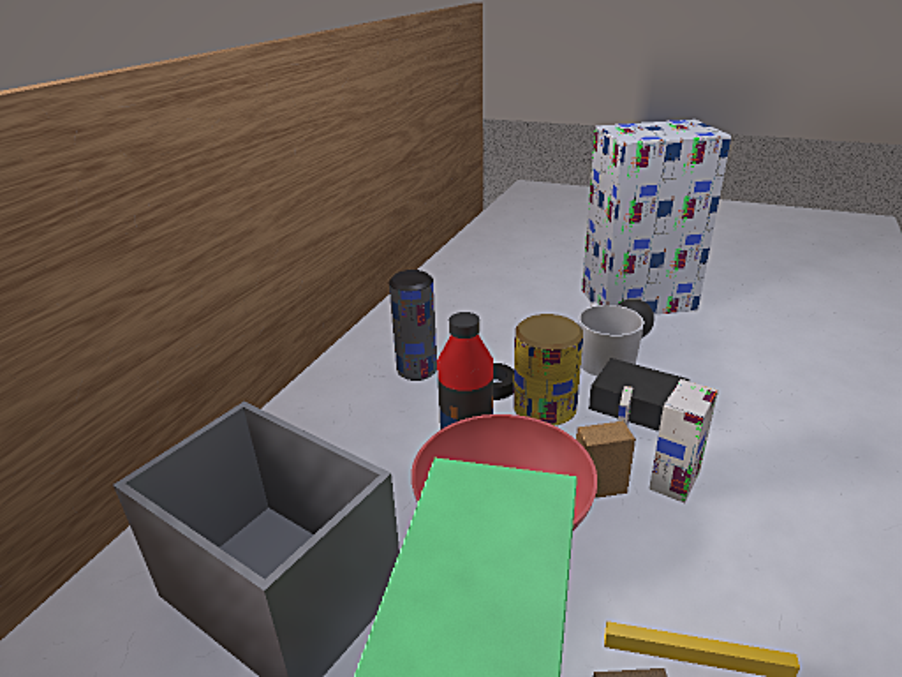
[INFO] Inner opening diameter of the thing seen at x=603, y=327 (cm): 7.5
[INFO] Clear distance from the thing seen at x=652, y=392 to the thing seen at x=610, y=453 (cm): 8.8
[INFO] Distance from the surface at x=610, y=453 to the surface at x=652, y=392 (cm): 14.6
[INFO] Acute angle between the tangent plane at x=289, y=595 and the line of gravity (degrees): 0
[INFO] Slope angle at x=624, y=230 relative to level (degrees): 90
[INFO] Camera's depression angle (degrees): 31
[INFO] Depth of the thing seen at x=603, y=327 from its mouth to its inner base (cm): 6.1
